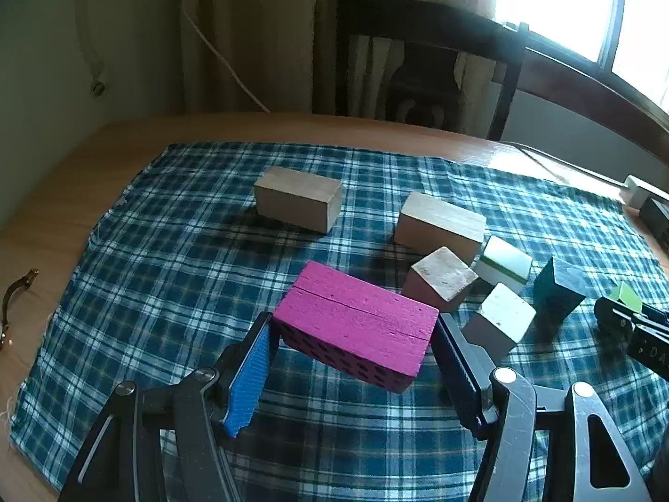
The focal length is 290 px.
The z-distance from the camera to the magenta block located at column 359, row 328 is 10.3 centimeters.
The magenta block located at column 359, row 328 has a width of 3.7 centimeters.
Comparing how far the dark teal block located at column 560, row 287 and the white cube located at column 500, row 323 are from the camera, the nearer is the white cube.
